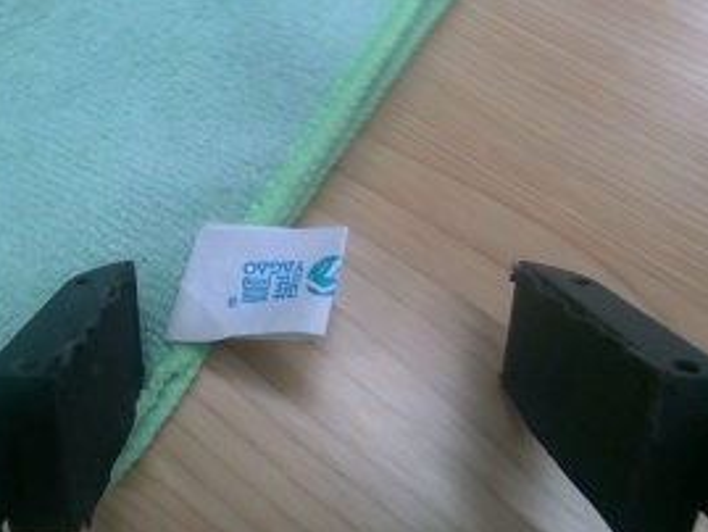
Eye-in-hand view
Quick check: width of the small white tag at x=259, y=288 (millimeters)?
About 25 mm across.
